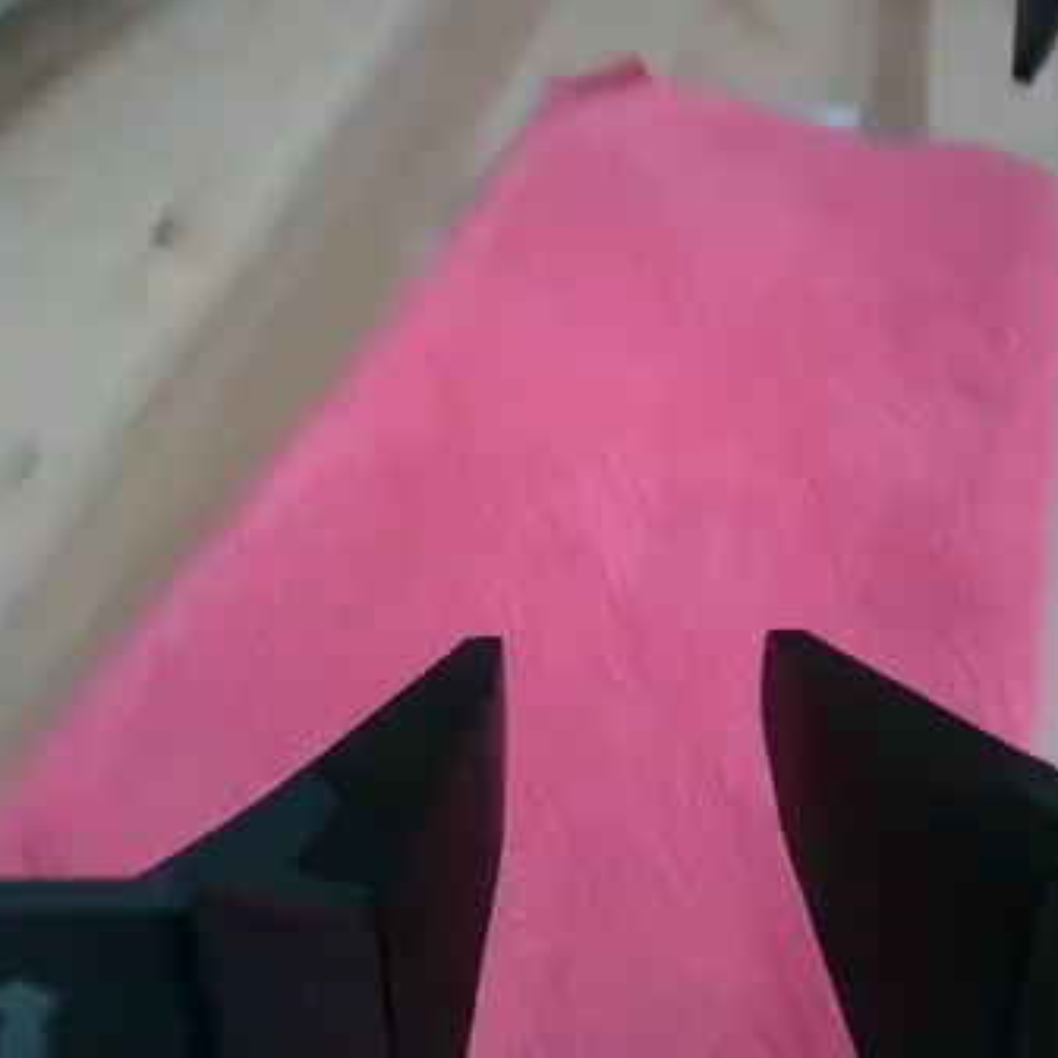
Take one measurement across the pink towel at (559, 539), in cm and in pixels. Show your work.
Actual span ≈ 16.0 cm
Edges: (293, 444), (1034, 710)
Span in pixels = sqrt((1034 - 293)^2 + (710 - 444)^2) = 787 px
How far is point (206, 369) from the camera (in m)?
0.225
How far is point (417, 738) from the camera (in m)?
0.079
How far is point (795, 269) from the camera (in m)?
0.278
